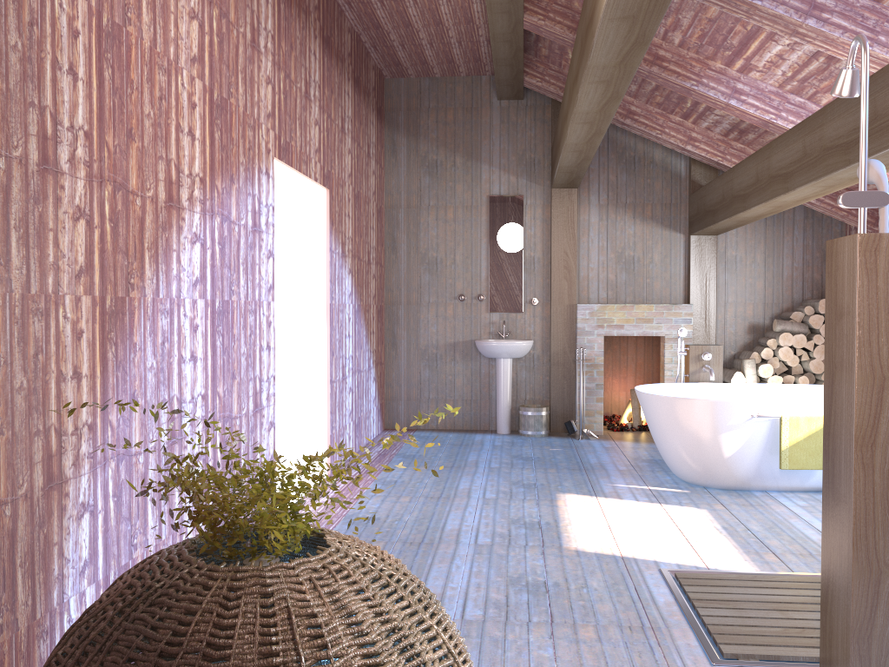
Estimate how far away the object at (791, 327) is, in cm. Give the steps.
Edge pixels: (772, 325), (809, 329)
Real span ≈ 35.2 cm
Span in pixels = √((809 − 772)² + (329 − 325)²) = 37 px
Focal length ≈ 770 px
Distance from the camera = focal length × real span / span in pixels = 770 × 35.2 / 37 = 732.5 cm
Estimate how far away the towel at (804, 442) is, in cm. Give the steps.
Edge pixels: (801, 416), (801, 469)
Real span ≈ 34.9 cm
Span in pixels = 469 − 416 = 53 px
Distance from the camera = focal length × real span / span in pixels = 770 × 34.9 / 53 = 507.0 cm
